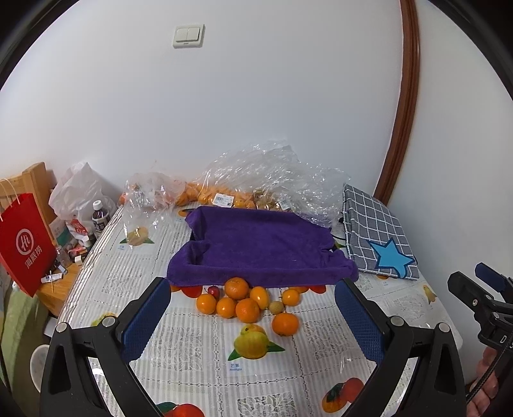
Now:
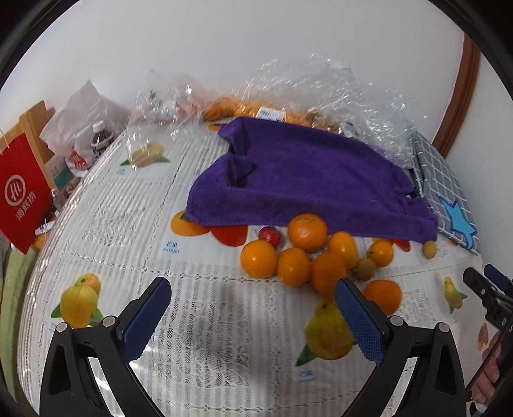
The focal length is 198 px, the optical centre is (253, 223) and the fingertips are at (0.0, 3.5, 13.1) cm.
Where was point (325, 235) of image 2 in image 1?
[247, 289]
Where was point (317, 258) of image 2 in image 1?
[240, 303]
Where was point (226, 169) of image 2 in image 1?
[188, 252]
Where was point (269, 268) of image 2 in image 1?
[212, 308]
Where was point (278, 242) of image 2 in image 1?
[218, 294]
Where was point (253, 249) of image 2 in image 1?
[202, 298]
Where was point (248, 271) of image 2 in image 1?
[200, 310]
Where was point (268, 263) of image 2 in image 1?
[211, 306]
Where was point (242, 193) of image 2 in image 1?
[197, 268]
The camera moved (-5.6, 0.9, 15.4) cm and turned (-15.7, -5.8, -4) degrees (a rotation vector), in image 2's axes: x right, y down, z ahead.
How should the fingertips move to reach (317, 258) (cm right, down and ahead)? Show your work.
Same point in image 1: (240, 303)
Lens distortion: too large to triangulate
Estimated depth ≈ 17.0 cm
Right of the camera ≈ 5.7 cm
Down from the camera ≈ 3.2 cm
Offset = (right, down, depth) − fingertips = (5.7, 3.2, 17.0) − (0.0, 3.5, 13.1) = (5.7, -0.3, 3.9) cm
Between the fingers? no
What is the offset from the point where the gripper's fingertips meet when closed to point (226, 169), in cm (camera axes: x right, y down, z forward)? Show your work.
Same point in image 1: (188, 252)
Lens distortion: too large to triangulate
Estimated depth ≈ 21.4 cm
Right of the camera ≈ -3.1 cm
Down from the camera ≈ -6.0 cm
Offset = (right, down, depth) − fingertips = (-3.1, -6.0, 21.4) − (0.0, 3.5, 13.1) = (-3.1, -9.5, 8.3) cm
Between the fingers? no
